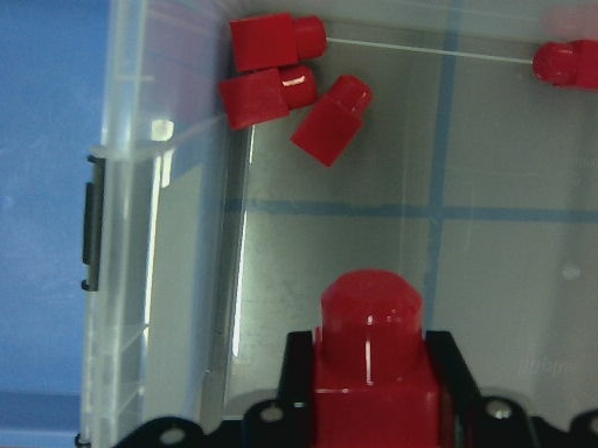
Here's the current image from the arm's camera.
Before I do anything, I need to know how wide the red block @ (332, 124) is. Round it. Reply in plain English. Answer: Measured across, the red block @ (332, 124) comes to 3 centimetres.
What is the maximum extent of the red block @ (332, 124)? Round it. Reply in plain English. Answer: The estimated length of the red block @ (332, 124) is 6 centimetres.
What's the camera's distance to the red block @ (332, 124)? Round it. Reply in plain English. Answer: From where the picture was taken, the red block @ (332, 124) is about 34 centimetres away.
